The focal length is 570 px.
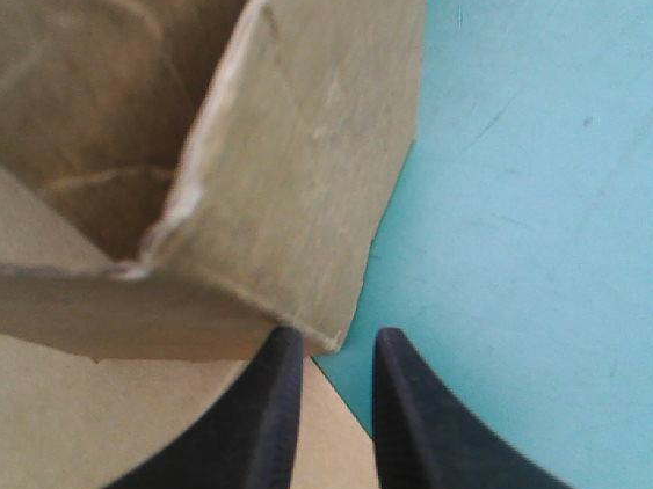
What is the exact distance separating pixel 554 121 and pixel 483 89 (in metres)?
0.033

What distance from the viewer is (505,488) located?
6.8 cm

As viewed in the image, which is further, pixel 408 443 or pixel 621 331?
pixel 621 331

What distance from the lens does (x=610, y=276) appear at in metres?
0.232

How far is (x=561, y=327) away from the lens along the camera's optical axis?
9.07 inches

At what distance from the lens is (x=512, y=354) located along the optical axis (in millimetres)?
230

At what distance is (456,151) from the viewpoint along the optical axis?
24.8cm

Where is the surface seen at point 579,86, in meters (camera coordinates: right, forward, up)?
(0.110, 0.248, 0.069)

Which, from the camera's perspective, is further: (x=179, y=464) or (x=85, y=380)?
(x=85, y=380)

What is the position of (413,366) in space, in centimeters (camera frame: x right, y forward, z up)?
(1.5, 10.1, -2.1)

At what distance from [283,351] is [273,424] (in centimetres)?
2.2

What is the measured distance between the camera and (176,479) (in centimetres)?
6.9

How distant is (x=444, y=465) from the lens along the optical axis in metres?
0.073

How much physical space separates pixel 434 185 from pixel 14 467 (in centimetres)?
20.8

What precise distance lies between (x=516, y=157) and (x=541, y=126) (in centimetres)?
1.7

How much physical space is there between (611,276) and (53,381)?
0.758ft

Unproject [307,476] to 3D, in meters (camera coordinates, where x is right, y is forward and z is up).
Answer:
(-0.007, 0.229, -0.090)

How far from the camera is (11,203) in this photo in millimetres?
258

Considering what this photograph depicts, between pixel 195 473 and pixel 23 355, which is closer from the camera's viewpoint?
pixel 195 473

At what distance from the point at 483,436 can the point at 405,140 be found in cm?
15.7

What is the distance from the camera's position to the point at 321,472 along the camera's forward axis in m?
0.228
